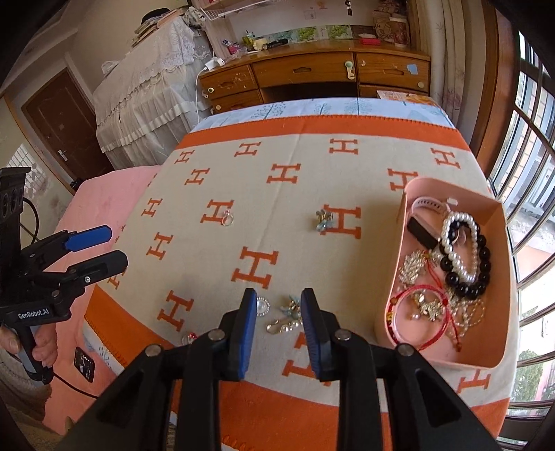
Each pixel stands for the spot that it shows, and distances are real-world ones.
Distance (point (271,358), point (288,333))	1.2 in
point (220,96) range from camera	38.5 in
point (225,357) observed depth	2.6 in
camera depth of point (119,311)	9.9 in
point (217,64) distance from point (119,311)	50.3 in
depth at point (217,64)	34.2 in
